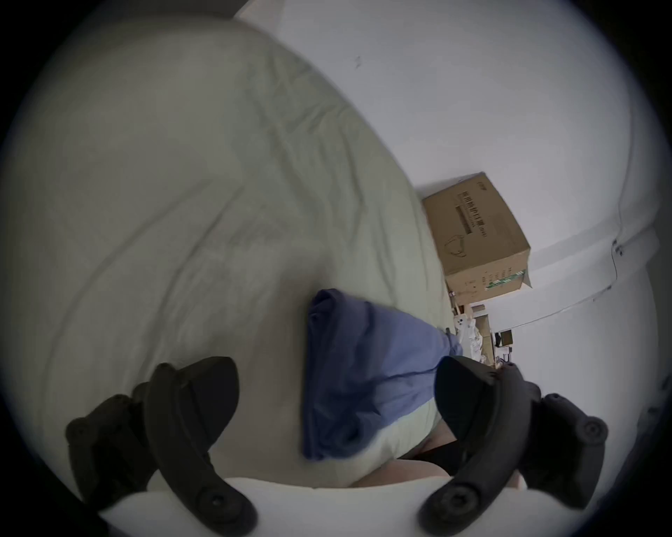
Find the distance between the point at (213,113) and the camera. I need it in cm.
11.9cm or so.

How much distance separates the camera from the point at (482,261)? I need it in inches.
About 30.5in from the camera.

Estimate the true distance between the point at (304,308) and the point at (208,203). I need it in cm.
About 10.1cm.

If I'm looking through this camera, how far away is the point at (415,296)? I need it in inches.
15.3in.

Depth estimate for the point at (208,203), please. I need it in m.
I'd say 0.107m.

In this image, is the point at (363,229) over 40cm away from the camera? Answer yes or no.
no

